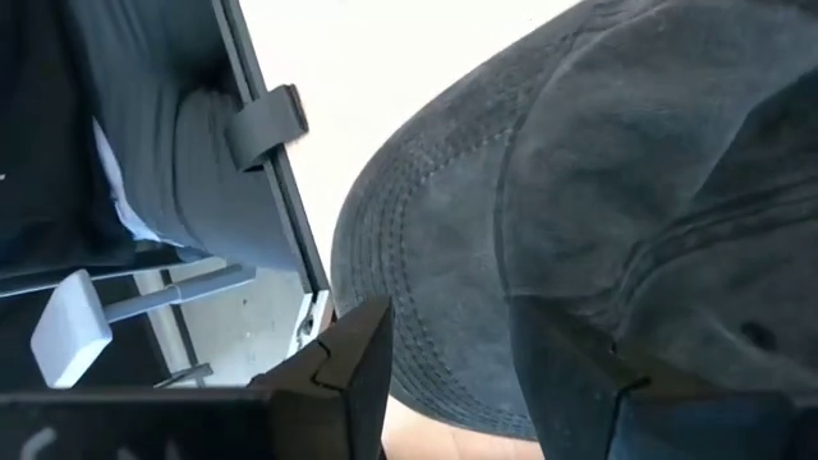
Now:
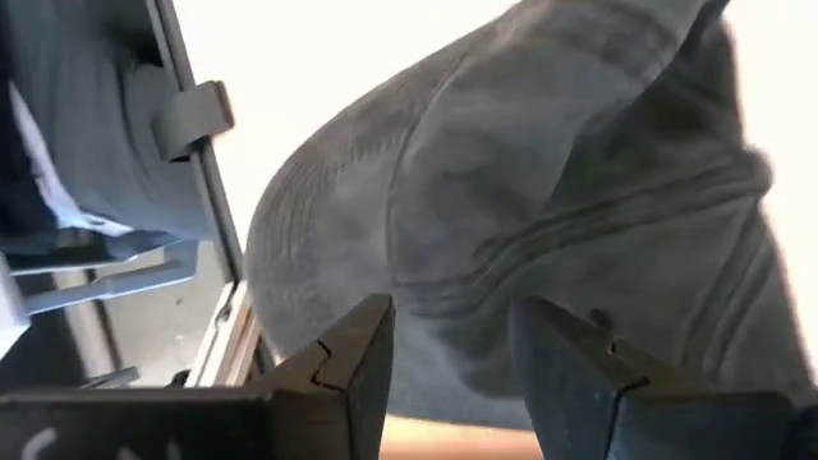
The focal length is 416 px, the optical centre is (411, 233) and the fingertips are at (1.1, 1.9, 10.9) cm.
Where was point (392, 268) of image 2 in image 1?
[505, 281]
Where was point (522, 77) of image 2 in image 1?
[679, 49]
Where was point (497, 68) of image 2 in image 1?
[640, 43]
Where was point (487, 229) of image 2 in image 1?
[624, 236]
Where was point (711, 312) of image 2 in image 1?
out of view
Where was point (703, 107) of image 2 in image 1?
out of view
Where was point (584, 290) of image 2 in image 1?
[731, 300]
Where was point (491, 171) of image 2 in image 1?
[631, 168]
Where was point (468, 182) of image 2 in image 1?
[599, 181]
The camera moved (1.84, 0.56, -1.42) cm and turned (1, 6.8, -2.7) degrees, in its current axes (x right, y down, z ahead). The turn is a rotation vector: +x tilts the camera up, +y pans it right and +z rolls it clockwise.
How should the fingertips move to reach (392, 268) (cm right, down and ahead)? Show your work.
In image 1: (505, 281)
Lens distortion: small
Corrected for the turn = (505, 281) rotated by (-1, -6.8, 2.7) degrees = (452, 291)
Shift in x = 452 - 392 = 60 px
Pixels from centre = 452 - 411 = 41 px
Depth = (focal length * move right - pixels from centre * move ahead) / shift = (416 * 1.84 - 41 * (-1.42)) / 60 = (765.44 - (-58.22)) / 60 = 823.66 / 60 = 13.7 cm
Right of the camera = (x - centre x) * depth / focal length = (392 - 411) * 13.7 / 416 = -0.6 cm
Down from the camera = (y - centre y) * depth / focal length = (268 - 233) * 13.7 / 416 = 1.2 cm
Offset = (right, down, depth) - fingertips = (-0.6, 1.2, 13.7) - (1.1, 1.9, 10.9) = (-1.7, -0.7, 2.8) cm
Would closing now pinch that exact spot? no
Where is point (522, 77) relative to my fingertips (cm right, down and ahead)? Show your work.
In image 1: (679, 49)
Lens distortion: small
Corrected for the turn = (679, 49) rotated by (-1, -6.8, 2.7) degrees = (620, 80)
Shift in x = 620 - 522 = 98 px
Pixels from centre = 620 - 411 = 209 px
Depth = (focal length * move right - pixels from centre * move ahead) / shift = (416 * 1.84 - 209 * (-1.42)) / 98 = (765.44 - (-296.78)) / 98 = 1062.22 / 98 = 10.8 cm
Right of the camera = (x - centre x) * depth / focal length = (522 - 411) * 10.8 / 416 = 2.9 cm
Down from the camera = (y - centre y) * depth / focal length = (77 - 233) * 10.8 / 416 = -4.1 cm
Offset = (right, down, depth) - fingertips = (2.9, -4.1, 10.8) - (1.1, 1.9, 10.9) = (1.8, -6.0, -0.1) cm
Would closing now pinch that exact spot? no
